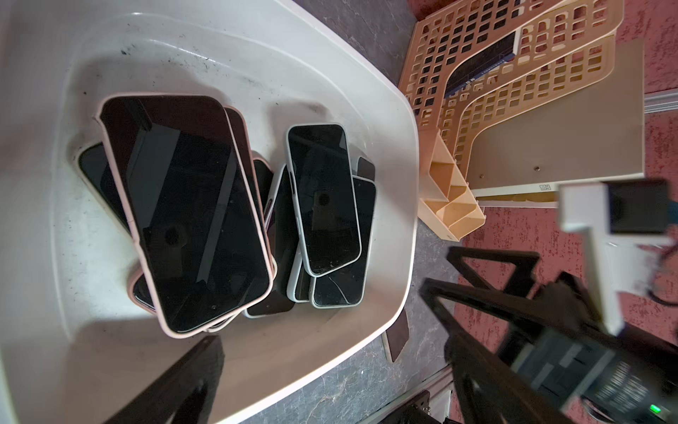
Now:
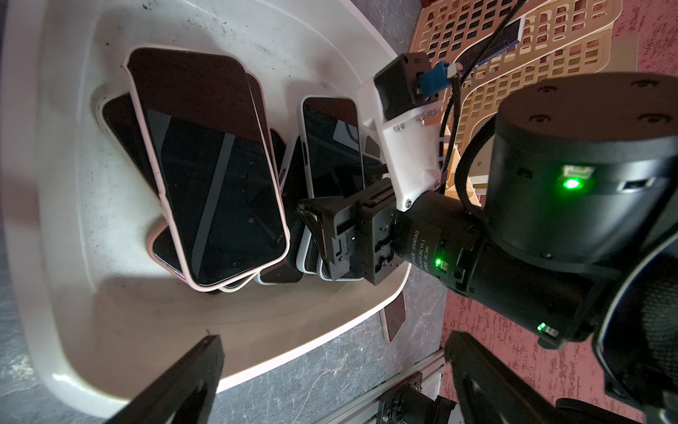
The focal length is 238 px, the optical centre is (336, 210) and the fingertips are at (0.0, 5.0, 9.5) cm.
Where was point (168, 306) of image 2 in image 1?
[151, 347]
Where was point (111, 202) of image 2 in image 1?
[91, 248]
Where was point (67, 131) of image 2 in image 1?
[42, 183]
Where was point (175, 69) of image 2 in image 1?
[150, 115]
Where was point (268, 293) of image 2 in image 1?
[258, 324]
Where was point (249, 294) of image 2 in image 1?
[237, 328]
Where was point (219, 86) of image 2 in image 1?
[196, 127]
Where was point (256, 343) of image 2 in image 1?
[245, 382]
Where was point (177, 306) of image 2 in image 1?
[161, 346]
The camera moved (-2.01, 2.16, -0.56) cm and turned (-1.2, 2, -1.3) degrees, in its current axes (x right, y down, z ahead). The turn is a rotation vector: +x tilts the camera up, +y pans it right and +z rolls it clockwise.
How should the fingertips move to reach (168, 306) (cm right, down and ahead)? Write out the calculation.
Match in image 1: (151, 347)
Lens distortion: small
Without the rotation = (151, 347) rotated by (1.2, -2, 1.3) degrees = (137, 340)
Disparity in y = 340 - 306 = 34 px
Pixels from centre = 340 - 210 = 130 px
Depth = (focal length * move down - pixels from centre * move ahead) / disparity = (238 * 2.16 - 130 * (-0.56)) / 34 = (514.08 - (-72.8)) / 34 = 586.88 / 34 = 17.3 cm
Right of the camera ≈ -12.3 cm
Down from the camera ≈ 6.6 cm
Offset = (right, down, depth) - fingertips = (-12.3, 6.6, 17.3) - (0.0, 5.0, 9.5) = (-12.3, 1.6, 7.8) cm
Would closing now pinch that exact spot? no
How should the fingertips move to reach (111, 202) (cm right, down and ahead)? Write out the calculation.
Match in image 1: (91, 248)
Lens distortion: small
Without the rotation = (91, 248) rotated by (1.2, -2, 1.3) degrees = (73, 238)
Disparity in x = 73 - 111 = -38 px
Pixels from centre = 73 - 336 = -263 px
Depth = (focal length * move right - pixels from centre * move ahead) / disparity = (238 * (-2.01) - (-263) * (-0.56)) / (-38) = (-478.38 - 147.28) / (-38) = -625.66 / (-38) = 16.5 cm
Right of the camera = (x - centre x) * depth / focal length = (111 - 336) * 16.5 / 238 = -15.6 cm
Down from the camera = (y - centre y) * depth / focal length = (202 - 210) * 16.5 / 238 = -0.6 cm
Offset = (right, down, depth) - fingertips = (-15.6, -0.6, 16.5) - (0.0, 5.0, 9.5) = (-15.6, -5.6, 7.0) cm
Would closing now pinch that exact spot? no
